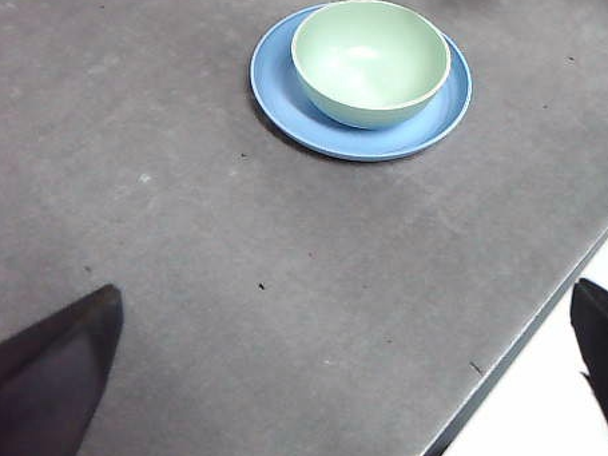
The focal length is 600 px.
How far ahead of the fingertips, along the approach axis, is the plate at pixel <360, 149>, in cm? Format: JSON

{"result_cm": 37.4}

